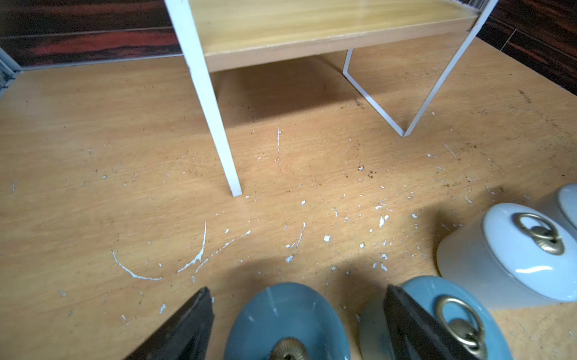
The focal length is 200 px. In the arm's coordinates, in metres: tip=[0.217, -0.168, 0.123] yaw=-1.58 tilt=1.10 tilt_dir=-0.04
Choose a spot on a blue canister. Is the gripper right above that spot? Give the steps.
Blue canister: pixel (286, 324)
Going straight down, the gripper lands at: (291, 307)
Gap right in the image: about -0.003 m
Gap up in the image: about -0.008 m
Image right, in the arm's axes = (cos(yaw), sin(yaw)) = (cos(-1.58), sin(-1.58)) = (-0.009, -1.000)
Image up, in the arm's axes = (-sin(yaw), cos(yaw)) = (1.000, -0.009)
Move = gap right * image right + gap up * image up = -0.003 * (-0.009, -1.000) + (-0.008) * (1.000, -0.009) = (-0.008, 0.003) m
New position = tip + move = (0.217, -0.168) + (-0.008, 0.003) = (0.209, -0.165) m
Distance to move = sqrt((-0.008)^2 + 0.003^2) = 0.009 m
Lined up (within 0.02 m)? 0.009 < 0.02, so yes
